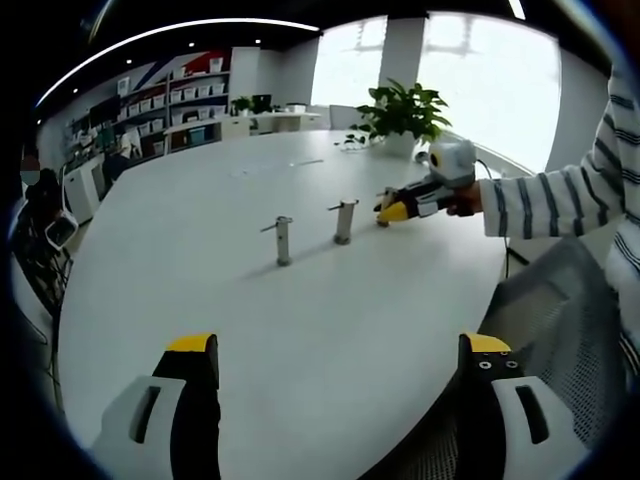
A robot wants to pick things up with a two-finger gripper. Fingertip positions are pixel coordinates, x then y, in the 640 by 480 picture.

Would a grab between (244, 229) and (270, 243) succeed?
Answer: No

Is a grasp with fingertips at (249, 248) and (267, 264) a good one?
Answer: No

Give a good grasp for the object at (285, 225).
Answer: [[272, 235], [292, 248]]

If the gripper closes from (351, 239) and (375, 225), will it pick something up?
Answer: No

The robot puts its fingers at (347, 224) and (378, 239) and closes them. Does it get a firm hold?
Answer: No

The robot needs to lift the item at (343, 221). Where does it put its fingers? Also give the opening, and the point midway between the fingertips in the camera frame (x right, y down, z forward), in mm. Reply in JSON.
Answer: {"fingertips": [[331, 213], [358, 227]], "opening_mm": 48, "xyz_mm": [14, -34, 295]}

